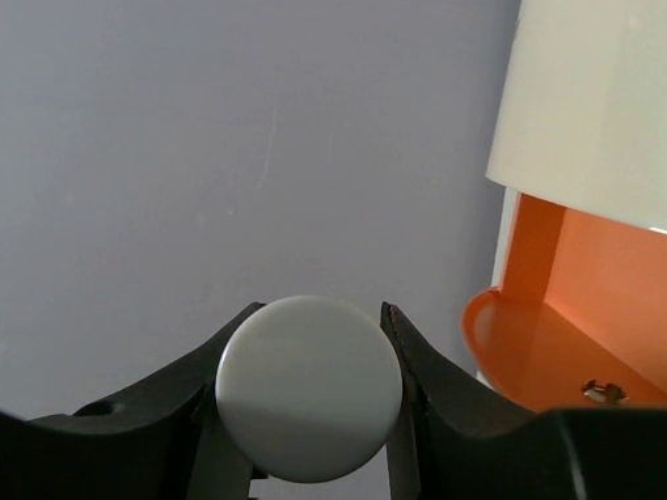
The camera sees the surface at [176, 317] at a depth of 0.70 m.
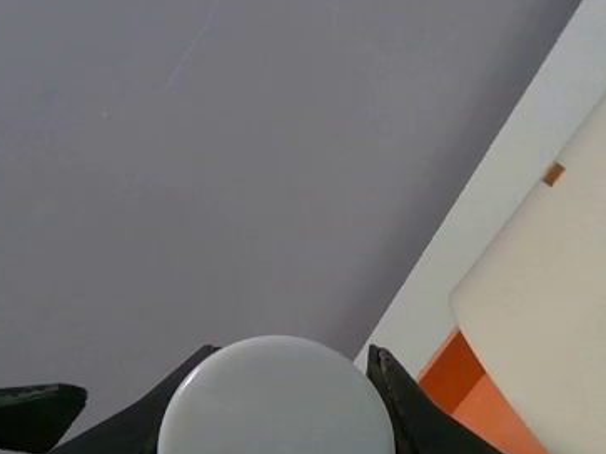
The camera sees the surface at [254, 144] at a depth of 0.70 m.
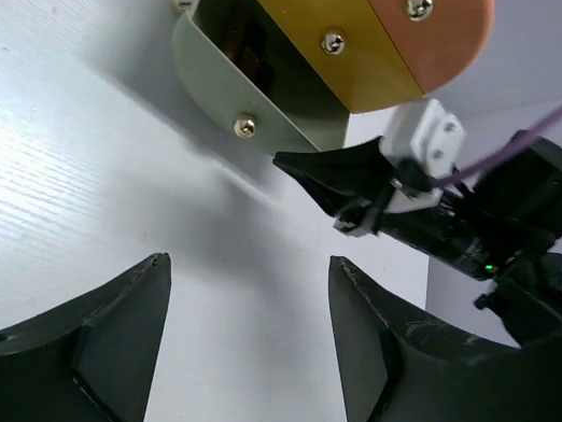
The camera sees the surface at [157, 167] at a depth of 0.38 m.
